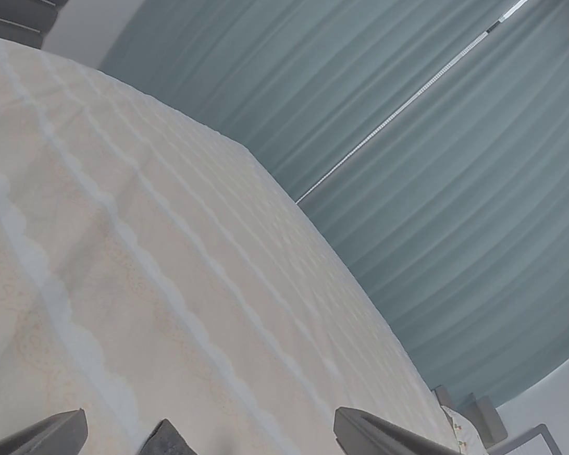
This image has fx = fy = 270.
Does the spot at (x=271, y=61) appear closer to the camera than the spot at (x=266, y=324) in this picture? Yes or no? No.
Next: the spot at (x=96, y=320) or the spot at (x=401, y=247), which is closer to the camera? The spot at (x=96, y=320).
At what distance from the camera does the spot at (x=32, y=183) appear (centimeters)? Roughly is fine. 12 centimeters.
